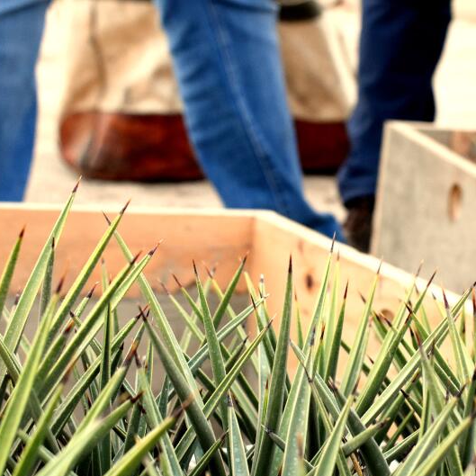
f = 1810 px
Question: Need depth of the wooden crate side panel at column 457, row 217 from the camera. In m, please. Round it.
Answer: 2.2 m.

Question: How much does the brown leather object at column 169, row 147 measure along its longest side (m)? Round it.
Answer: 0.5 m.

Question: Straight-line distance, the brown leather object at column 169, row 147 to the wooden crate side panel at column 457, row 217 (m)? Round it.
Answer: 1.3 m.

